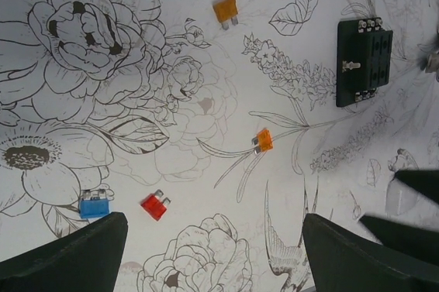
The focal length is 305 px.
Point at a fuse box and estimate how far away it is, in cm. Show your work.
Pixel: (364, 61)
Edges: (363, 98), (365, 18)
Size in the image = sqrt((365 - 363)^2 + (98 - 18)^2) = 80 px
True size ≈ 8.4 cm
Depth = focal length * true size / size in the image = 305 * 8.4 / 80 = 32.0 cm
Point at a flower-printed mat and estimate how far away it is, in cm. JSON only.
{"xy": [201, 88], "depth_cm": 23.6}
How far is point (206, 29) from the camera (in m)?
0.224
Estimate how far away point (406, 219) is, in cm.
52.7
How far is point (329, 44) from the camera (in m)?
0.302
